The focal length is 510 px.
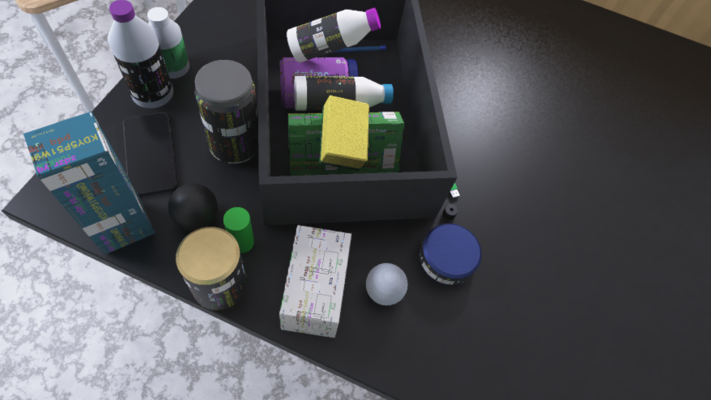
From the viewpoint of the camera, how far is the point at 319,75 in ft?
2.610

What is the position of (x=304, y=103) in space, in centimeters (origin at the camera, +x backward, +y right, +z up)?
(-75.3, -7.5, 14.2)

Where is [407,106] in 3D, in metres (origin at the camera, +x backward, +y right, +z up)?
(-0.882, 0.090, 0.161)

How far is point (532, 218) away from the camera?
2.639ft

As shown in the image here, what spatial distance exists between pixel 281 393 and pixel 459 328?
0.798 metres

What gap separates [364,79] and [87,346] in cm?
109.1

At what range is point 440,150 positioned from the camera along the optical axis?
2.351 feet

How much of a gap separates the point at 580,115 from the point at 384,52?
0.369 metres

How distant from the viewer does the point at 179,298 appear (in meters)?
0.704

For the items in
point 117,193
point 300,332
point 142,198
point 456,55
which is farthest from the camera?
point 456,55

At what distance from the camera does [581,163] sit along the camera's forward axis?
86.5 centimetres

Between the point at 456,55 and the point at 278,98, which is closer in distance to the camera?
the point at 278,98

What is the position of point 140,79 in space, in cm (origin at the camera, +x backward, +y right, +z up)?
(-77.1, -32.4, 18.1)

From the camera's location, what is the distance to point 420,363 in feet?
2.232

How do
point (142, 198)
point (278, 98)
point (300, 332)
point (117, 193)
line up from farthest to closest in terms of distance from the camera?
point (278, 98) > point (142, 198) > point (300, 332) > point (117, 193)

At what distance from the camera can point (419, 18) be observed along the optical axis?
2.692ft

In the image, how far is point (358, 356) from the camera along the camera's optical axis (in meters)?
0.676

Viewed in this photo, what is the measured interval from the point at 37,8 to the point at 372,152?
107.9cm

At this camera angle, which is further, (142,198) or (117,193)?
(142,198)

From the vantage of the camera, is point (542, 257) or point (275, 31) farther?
point (275, 31)

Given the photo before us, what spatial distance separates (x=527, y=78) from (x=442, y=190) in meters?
0.373

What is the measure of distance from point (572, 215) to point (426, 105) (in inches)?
11.50

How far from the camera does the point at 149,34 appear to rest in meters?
0.733
